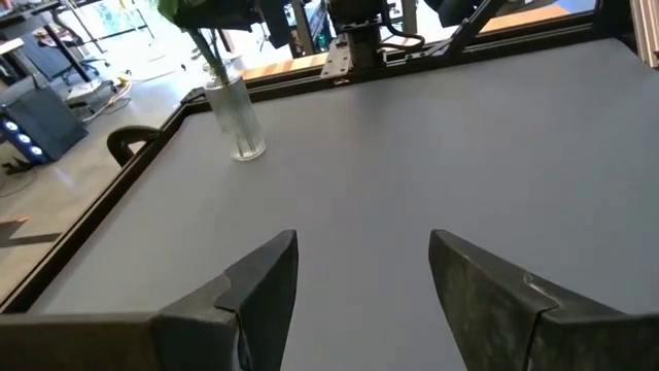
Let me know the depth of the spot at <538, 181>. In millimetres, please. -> Roughly 317 millimetres
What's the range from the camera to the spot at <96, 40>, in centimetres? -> Roughly 381 centimetres
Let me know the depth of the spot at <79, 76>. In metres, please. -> Roughly 3.71 metres
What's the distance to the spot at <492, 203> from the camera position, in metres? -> Roughly 0.31 metres
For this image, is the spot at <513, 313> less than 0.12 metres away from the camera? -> Yes
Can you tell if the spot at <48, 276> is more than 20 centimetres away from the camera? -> Yes
